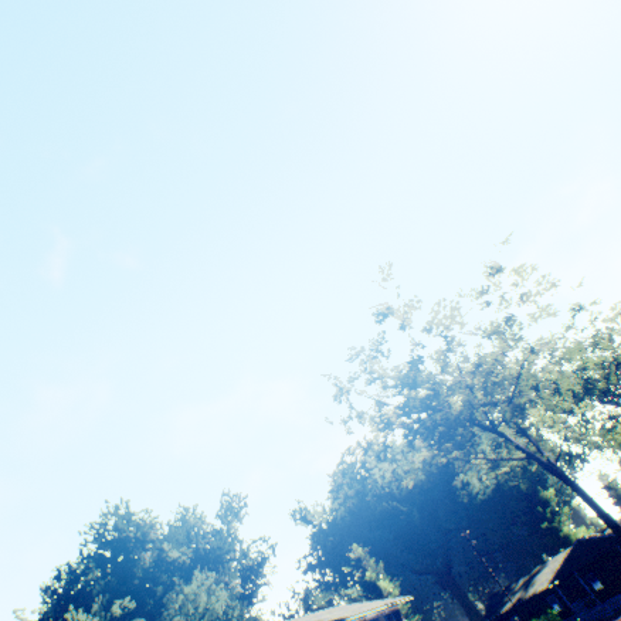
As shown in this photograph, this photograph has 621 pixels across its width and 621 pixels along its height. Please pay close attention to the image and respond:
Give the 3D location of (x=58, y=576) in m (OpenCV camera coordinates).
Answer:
(-27.16, 28.98, 43.98)

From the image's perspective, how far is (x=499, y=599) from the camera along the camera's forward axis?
183 ft

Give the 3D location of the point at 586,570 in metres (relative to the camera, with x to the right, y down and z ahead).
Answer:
(30.55, 29.62, 50.40)

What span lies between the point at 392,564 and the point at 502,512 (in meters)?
19.4

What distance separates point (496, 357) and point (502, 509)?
164ft

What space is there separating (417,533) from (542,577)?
63.6 ft

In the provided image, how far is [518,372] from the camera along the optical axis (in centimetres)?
2871

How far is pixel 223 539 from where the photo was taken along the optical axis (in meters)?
44.5

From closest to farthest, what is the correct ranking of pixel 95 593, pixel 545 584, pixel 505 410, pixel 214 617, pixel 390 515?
1. pixel 505 410
2. pixel 214 617
3. pixel 95 593
4. pixel 545 584
5. pixel 390 515

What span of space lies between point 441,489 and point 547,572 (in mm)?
24030

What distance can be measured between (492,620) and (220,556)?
3495 centimetres

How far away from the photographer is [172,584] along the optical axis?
41.8 meters

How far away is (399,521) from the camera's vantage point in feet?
229

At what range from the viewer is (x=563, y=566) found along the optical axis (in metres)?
47.7

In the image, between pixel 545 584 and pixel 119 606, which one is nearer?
pixel 119 606

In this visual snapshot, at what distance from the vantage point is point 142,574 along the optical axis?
41.2 metres

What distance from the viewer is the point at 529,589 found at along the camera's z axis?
52906 mm

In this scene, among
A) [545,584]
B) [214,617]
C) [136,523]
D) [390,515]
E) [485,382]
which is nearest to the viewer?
[485,382]

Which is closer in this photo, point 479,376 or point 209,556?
point 479,376

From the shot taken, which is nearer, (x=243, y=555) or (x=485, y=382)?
(x=485, y=382)

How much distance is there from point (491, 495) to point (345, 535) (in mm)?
24556

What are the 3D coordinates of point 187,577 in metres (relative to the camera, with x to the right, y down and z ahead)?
(-12.70, 27.91, 43.12)

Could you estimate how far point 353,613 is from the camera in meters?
27.8
